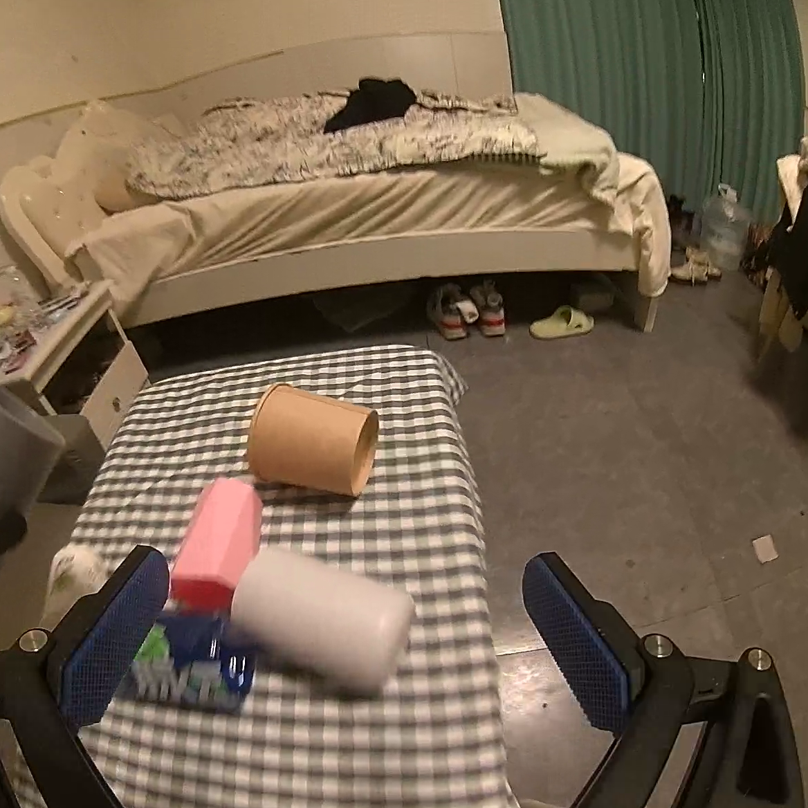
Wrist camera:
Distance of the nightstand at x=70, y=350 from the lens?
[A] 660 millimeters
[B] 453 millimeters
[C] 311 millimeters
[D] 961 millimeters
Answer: D
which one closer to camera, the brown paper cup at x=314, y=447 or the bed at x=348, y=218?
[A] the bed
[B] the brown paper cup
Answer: B
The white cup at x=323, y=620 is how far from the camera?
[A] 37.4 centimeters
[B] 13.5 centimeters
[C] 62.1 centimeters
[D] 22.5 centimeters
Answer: D
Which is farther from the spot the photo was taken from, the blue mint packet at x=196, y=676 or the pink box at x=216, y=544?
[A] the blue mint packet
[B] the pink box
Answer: B
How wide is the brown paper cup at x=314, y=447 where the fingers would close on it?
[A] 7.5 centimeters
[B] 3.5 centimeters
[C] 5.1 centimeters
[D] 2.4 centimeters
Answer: A
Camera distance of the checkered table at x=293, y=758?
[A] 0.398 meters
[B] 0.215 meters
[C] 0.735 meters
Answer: B
